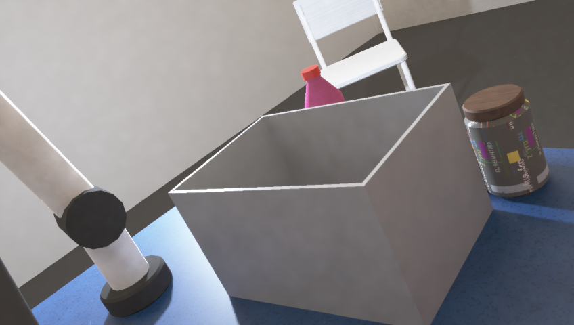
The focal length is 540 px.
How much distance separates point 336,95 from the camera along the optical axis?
2.819 ft

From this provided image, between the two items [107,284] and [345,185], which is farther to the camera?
[107,284]

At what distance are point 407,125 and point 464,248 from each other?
0.158 meters

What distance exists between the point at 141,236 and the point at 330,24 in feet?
6.780

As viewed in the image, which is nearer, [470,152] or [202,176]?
[470,152]

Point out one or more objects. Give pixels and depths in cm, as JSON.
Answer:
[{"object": "jar", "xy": [505, 141], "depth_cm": 60.9}]

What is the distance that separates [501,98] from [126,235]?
0.553 metres

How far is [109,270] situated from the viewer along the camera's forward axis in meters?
0.790

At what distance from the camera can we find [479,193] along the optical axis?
2.036ft

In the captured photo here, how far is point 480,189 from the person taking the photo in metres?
0.623

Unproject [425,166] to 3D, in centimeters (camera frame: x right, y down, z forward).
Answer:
(13.9, 0.4, 53.6)

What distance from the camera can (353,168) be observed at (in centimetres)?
73.8

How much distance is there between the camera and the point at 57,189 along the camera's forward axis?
0.734m

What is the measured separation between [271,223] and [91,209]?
30.9 cm

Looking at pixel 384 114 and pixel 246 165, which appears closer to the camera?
pixel 384 114

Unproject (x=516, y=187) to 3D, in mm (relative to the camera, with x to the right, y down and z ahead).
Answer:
(271, 30, 633)

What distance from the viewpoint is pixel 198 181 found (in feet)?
2.289

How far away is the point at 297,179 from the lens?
2.691ft
